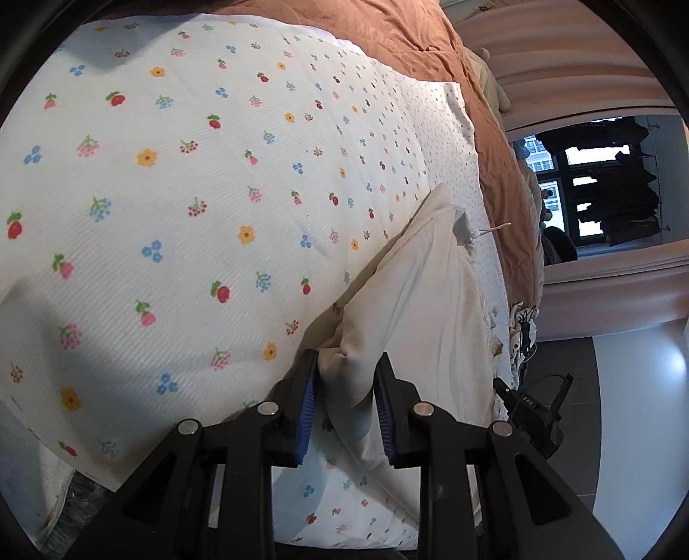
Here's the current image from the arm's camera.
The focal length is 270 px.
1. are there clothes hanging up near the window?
yes, some dark clothes are hanging in front of it.
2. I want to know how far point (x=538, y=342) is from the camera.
183.0 centimetres
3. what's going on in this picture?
a black gripper is up against a crumpled cream cloth lying on a white sheet printed with little flowers and fruit, with rust-coloured bedding and a window behind.
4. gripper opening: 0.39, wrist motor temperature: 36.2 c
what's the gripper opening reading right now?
the gripper opening reads 0.39.
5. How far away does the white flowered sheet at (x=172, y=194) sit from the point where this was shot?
7.5 centimetres
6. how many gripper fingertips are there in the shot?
there are two.
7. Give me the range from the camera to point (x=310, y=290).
12.6 centimetres
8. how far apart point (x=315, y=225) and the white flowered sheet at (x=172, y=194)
7.4 centimetres
